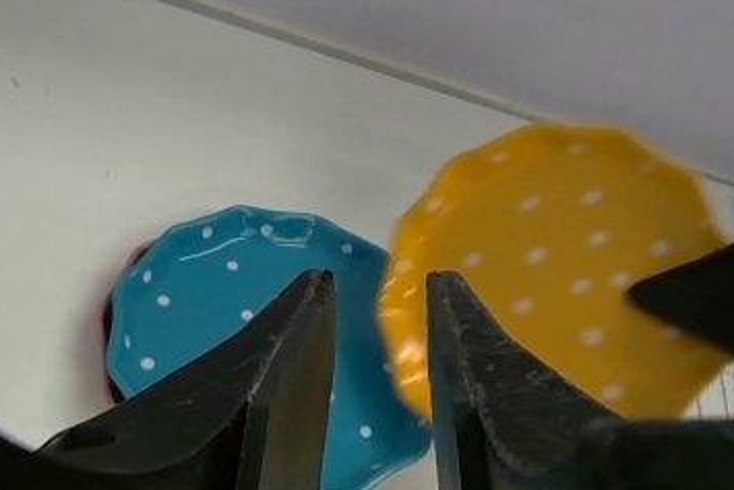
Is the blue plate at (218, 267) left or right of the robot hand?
Left
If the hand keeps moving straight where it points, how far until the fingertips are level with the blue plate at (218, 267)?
0.191 meters
